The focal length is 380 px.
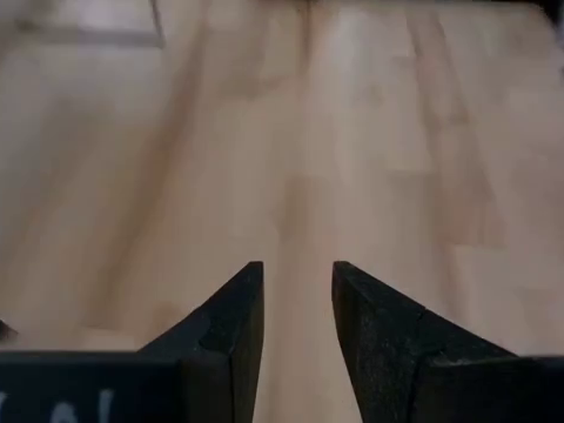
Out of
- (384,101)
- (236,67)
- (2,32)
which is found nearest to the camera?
(384,101)

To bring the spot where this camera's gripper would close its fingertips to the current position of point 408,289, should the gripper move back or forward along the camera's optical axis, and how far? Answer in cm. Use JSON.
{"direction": "forward", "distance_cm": 18.2}

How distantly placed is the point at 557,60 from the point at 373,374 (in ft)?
1.851

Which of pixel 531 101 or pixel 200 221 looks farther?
pixel 531 101

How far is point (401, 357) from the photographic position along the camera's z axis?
0.064 metres

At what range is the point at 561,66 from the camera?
0.475m

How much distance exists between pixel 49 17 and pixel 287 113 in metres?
0.391

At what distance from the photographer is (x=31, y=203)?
32.9 centimetres

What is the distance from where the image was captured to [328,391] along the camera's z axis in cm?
24.6

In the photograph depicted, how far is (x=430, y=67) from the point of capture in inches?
18.37

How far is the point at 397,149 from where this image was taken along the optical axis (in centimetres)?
38.1

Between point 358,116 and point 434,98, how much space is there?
95 mm

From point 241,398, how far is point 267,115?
0.364 meters

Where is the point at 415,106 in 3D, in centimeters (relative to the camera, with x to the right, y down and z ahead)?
(14.6, -11.5, 42.3)

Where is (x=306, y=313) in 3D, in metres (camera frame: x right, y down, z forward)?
(0.017, 0.074, 0.278)

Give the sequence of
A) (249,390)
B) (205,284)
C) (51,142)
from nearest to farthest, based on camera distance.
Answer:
(249,390)
(205,284)
(51,142)

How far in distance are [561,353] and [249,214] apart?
0.248m

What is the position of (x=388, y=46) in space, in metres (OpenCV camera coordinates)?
(0.136, -0.212, 0.493)

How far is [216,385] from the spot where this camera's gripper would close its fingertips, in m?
0.061

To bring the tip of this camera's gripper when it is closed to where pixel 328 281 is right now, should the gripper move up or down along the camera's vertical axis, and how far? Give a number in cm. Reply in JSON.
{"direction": "down", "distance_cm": 3.4}

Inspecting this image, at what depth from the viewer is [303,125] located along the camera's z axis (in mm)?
399

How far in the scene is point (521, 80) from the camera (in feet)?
1.494

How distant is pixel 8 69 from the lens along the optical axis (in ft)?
1.471

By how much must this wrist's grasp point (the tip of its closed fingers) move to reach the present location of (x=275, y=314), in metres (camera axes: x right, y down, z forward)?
(-0.011, 0.055, 0.167)

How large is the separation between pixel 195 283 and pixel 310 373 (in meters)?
0.106

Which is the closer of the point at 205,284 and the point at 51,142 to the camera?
the point at 205,284

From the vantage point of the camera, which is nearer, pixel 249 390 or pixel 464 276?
pixel 249 390
